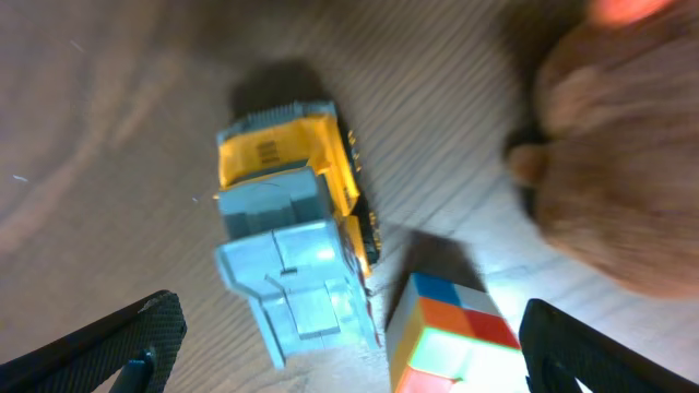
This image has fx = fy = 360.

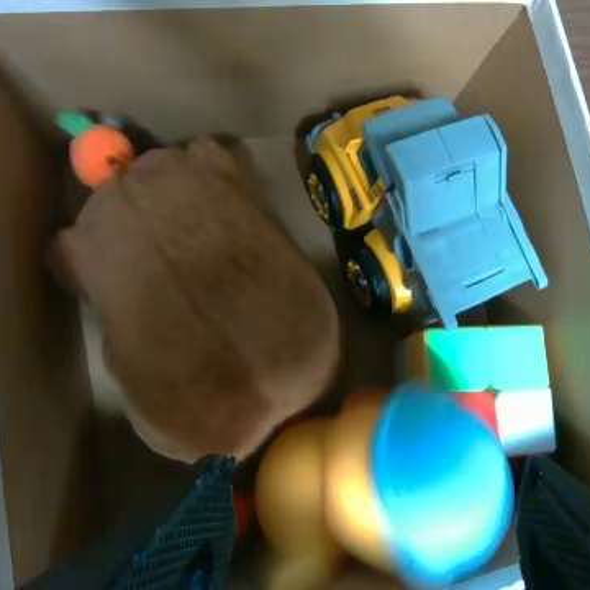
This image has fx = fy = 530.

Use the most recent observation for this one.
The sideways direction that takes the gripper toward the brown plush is left.
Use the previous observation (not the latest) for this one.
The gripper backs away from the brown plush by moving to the left.
